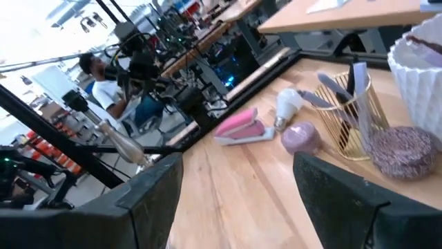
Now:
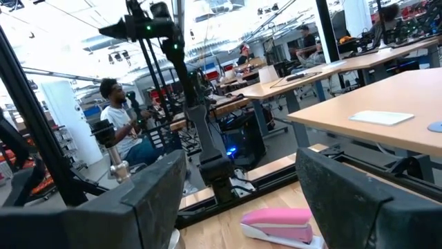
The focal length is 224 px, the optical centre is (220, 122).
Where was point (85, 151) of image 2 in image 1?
hidden
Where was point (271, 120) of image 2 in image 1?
[262, 37]
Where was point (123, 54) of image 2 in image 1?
[94, 17]
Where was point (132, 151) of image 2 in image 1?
[138, 110]
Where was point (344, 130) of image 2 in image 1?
[302, 26]
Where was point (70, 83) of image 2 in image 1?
[58, 67]
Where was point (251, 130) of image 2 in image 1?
[243, 54]
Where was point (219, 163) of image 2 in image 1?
[188, 95]
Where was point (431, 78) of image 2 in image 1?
out of view
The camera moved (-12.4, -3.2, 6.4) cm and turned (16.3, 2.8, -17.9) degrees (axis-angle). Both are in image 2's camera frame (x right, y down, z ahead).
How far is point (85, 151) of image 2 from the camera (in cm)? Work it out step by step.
In image 1: hidden, so can't triangulate
Depth ≈ 480.3 cm
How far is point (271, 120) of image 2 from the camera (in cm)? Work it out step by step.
In image 1: (262, 37)
Lens distortion: small
Without the rotation = (262, 37) rotated by (-16.3, -2.8, 17.9) degrees = (262, 118)
Shift in x = 262 − 271 = -9 px, too small to triangulate
Depth ≈ 344.8 cm
